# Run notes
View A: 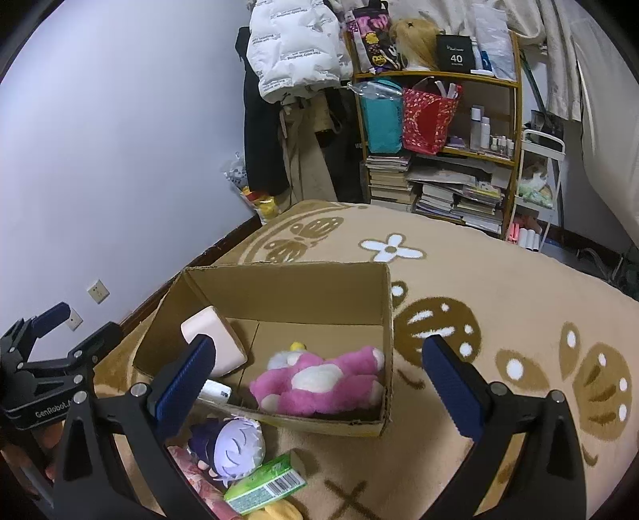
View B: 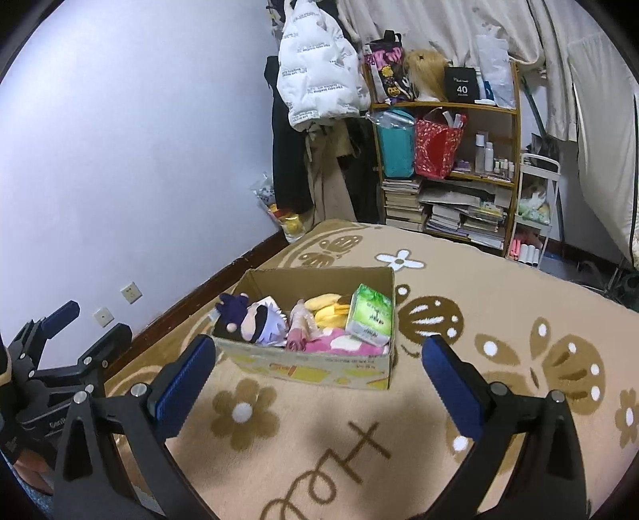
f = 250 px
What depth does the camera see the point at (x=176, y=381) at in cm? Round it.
Approximately 7 centimetres.

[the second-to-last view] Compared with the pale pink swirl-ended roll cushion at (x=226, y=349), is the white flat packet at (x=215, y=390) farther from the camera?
No.

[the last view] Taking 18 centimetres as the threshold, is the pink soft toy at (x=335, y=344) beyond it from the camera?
Yes.

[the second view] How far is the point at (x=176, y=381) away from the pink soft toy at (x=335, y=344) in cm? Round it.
Approximately 26 centimetres.

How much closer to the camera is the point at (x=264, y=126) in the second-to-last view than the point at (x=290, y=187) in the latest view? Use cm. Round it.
28 centimetres.

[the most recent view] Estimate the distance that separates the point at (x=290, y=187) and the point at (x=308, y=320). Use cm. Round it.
Approximately 97 centimetres.

